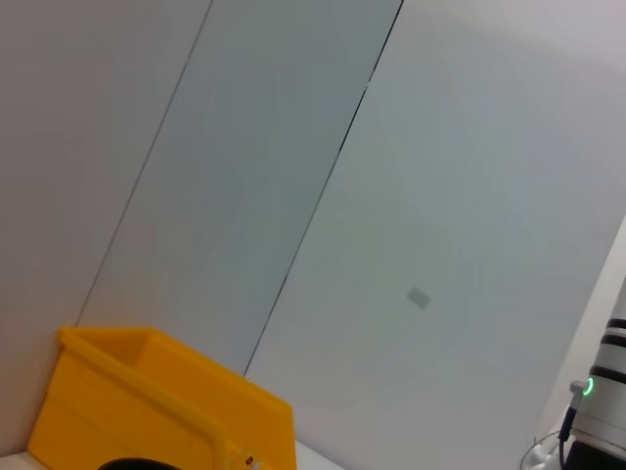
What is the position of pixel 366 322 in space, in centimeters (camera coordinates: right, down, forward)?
(8.9, 12.5, 87.8)

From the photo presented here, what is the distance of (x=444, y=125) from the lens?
87.8cm

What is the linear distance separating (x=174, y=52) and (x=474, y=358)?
56.7 cm

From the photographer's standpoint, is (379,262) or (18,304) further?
(379,262)

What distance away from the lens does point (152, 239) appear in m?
0.593

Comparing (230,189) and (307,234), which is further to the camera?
(307,234)

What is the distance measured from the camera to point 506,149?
849mm

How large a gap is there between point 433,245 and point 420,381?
195mm

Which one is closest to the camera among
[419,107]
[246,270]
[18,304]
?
[18,304]

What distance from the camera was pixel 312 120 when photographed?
0.806 metres

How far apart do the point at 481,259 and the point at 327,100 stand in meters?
0.311

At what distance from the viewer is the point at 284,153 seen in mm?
769

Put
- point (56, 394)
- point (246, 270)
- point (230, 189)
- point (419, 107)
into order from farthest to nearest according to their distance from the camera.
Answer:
point (419, 107) > point (246, 270) > point (230, 189) > point (56, 394)

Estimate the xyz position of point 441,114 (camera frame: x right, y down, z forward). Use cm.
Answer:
(20.0, -18.3, 88.2)

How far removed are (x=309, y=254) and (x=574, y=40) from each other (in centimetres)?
48.3

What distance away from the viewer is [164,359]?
63.0cm

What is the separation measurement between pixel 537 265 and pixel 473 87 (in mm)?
272

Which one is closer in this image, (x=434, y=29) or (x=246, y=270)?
(x=246, y=270)

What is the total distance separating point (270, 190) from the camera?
773mm

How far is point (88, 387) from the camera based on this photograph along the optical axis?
20.25 inches

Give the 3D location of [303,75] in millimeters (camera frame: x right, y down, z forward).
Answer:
(-3, -201, 740)

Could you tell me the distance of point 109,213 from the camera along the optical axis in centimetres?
52.5

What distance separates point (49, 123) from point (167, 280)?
0.807 ft
